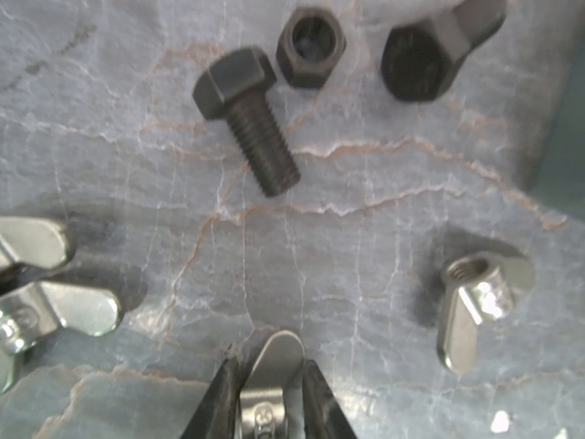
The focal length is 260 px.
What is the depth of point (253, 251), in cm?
9.7
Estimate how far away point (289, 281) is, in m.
0.098
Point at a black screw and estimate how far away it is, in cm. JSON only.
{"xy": [231, 88], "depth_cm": 7.2}
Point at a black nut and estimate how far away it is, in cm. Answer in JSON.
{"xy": [312, 43], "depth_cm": 8.9}
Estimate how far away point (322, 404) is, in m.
0.070
